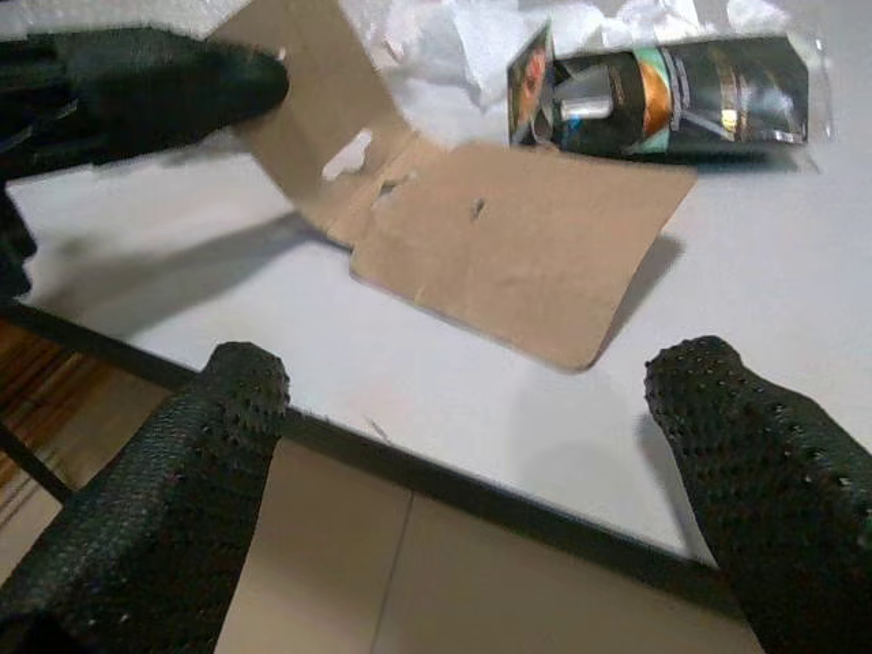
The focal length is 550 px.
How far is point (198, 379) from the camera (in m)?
0.08
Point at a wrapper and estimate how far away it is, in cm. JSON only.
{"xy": [669, 89], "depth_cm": 17.3}
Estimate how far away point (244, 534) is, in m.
0.08
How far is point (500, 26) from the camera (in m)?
0.26
